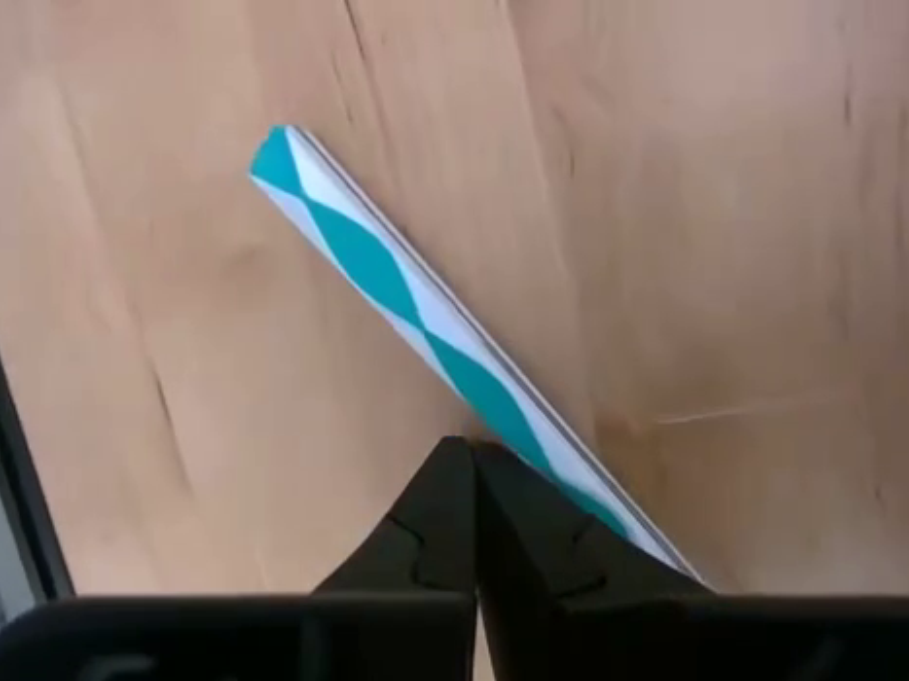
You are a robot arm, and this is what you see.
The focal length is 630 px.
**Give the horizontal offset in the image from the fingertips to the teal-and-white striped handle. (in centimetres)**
left by 0.8

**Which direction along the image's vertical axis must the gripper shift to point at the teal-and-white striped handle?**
up

